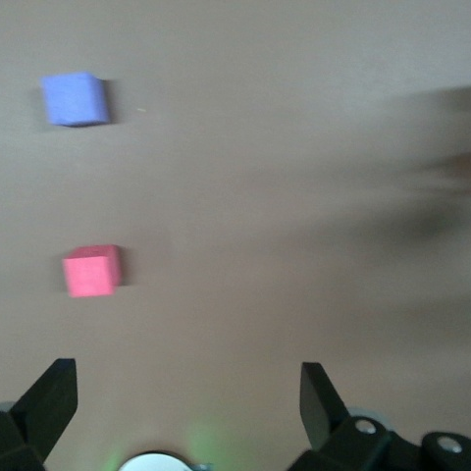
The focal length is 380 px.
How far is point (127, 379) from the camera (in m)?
0.66
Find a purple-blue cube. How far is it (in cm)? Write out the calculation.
Location: (74, 95)
Opposite edges: (71, 73), (78, 126)
Span in the image = √((78 − 71)² + (126 − 73)²) = 53 px
Real span ≈ 6.5 cm
Depth = focal length × real span / span in the image = 380 × 6.5 / 53 = 46.6 cm
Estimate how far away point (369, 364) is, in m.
0.67
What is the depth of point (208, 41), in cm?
52.7
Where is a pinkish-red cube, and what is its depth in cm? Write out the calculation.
Location: (90, 269)
Opposite edges: (90, 247), (94, 295)
Span in the image = √((94 − 90)² + (295 − 247)²) = 48 px
Real span ≈ 7.5 cm
Depth = focal length × real span / span in the image = 380 × 7.5 / 48 = 59.4 cm
